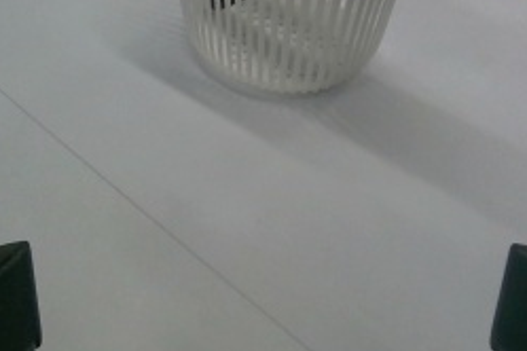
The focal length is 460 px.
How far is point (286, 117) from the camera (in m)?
0.271
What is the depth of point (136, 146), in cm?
26.7
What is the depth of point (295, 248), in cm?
22.9
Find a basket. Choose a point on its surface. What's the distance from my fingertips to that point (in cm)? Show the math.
Where the fingertips would meet: at (257, 261), depth ≈ 11.2 cm
Basket: at (286, 32), depth ≈ 23.3 cm
Forward = object depth - fingertip depth = 23.3 - 11.2 = 12.1 cm
Right of the fingertips ≈ 2.4 cm
Down from the fingertips ≈ -10.9 cm
Distance = √(forward² + right² + down²) = √(12.1² + 2.4² + (-10.9)²) = 16.5 cm
